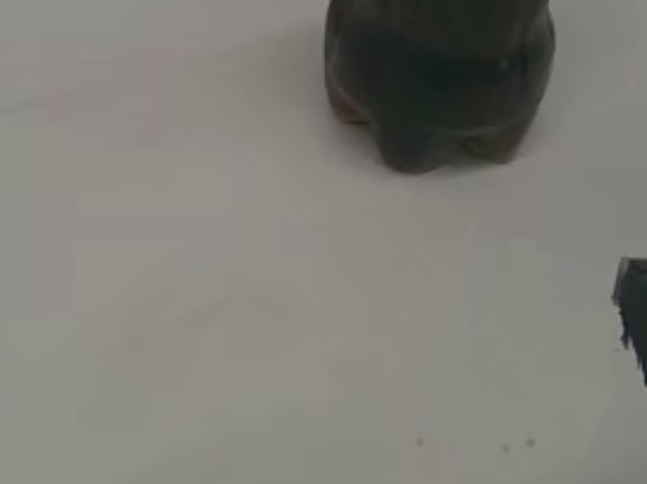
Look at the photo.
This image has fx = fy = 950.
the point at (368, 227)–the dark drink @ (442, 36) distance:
5.0 centimeters
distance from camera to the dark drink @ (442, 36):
23.4 centimeters
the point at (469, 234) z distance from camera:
24.2 centimeters
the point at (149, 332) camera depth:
20.8 centimeters
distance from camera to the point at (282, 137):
26.5 centimeters
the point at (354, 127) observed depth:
27.1 centimeters
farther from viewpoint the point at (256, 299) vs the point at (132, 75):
the point at (132, 75)
